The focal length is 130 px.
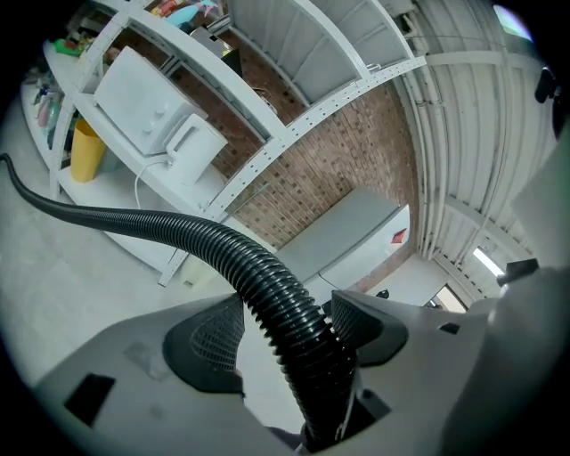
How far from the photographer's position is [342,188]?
130.1 centimetres

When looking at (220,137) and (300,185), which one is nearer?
(220,137)

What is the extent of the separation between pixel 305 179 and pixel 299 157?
20.5 cm

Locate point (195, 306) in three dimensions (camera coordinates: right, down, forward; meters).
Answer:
(-0.063, 0.054, 0.073)

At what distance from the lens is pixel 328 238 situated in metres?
1.13

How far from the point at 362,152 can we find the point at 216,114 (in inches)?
51.73

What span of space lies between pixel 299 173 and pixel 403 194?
1608 mm

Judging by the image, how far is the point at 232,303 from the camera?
90 mm

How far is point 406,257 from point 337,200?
3.13 m

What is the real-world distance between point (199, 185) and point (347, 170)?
1.25 m

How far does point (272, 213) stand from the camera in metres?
1.27

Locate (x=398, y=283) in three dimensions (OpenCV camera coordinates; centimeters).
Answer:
(282.2, 144.6, 275.0)

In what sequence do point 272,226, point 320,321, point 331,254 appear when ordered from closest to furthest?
point 320,321 → point 331,254 → point 272,226

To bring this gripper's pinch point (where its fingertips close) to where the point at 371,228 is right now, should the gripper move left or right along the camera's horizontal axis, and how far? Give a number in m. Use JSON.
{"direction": "right", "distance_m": 0.608}

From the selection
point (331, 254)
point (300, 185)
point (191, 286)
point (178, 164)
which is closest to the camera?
point (178, 164)

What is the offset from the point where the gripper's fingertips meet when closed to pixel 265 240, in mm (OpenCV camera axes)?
(-251, 90, 1309)

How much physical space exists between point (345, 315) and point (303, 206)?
1.25m

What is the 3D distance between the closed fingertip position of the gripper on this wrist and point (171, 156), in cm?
60.1

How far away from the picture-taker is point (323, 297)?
1.19 meters

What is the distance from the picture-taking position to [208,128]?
14.93 inches

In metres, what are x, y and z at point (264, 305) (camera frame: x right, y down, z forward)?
(-0.018, 0.058, 0.090)

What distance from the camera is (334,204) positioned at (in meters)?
1.38

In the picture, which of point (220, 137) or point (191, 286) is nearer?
point (220, 137)

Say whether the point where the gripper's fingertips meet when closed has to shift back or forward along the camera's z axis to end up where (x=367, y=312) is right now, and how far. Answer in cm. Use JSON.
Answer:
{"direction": "back", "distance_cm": 4.2}

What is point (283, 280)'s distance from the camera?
0.316 ft

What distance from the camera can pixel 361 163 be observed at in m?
1.20
